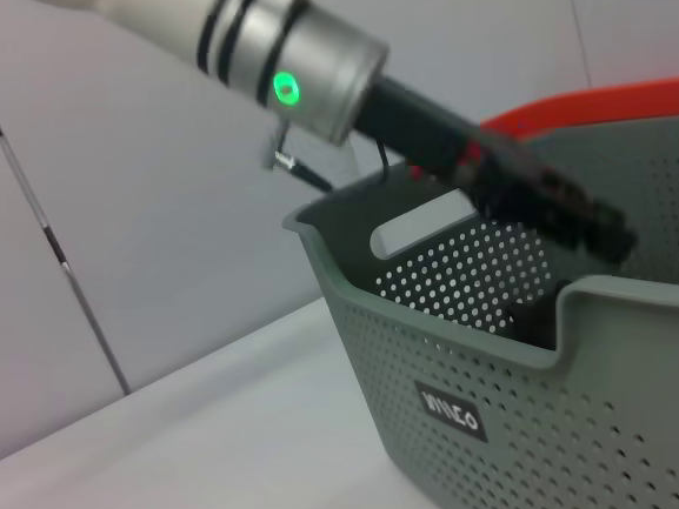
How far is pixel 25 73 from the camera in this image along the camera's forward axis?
754 mm

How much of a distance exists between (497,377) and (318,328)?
0.519 m

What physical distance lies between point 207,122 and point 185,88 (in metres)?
0.045

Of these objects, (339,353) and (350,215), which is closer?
(350,215)

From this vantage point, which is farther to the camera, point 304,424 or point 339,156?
point 339,156

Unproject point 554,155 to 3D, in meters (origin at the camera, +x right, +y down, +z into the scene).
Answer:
(0.167, -0.077, 0.558)

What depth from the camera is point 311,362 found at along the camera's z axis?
736 mm

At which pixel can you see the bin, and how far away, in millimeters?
(518,377), 292 millimeters

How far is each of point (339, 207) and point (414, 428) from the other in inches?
6.68

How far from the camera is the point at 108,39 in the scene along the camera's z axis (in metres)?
0.780

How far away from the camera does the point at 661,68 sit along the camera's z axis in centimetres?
49.8

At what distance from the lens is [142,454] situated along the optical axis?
676mm

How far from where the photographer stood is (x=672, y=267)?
1.713 ft

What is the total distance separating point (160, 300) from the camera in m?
0.851

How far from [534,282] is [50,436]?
0.555 m

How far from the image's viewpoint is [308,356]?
75.5 centimetres

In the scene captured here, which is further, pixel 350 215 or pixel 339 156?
pixel 339 156

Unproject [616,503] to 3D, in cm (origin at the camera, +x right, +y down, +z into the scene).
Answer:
(10.7, 9.6, 27.7)
